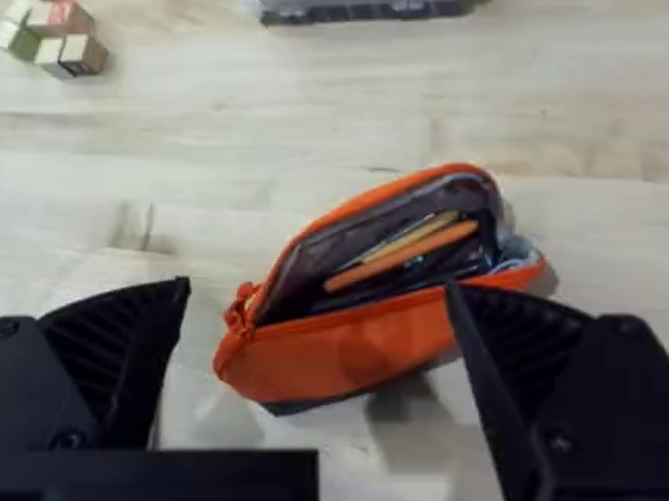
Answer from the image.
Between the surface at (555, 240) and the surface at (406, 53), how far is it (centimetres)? 20.0 cm
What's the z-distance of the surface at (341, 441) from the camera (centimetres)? 41.4 cm
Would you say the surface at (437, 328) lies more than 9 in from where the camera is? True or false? True
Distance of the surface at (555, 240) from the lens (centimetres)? 40.3 cm
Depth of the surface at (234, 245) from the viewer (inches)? 19.1 in
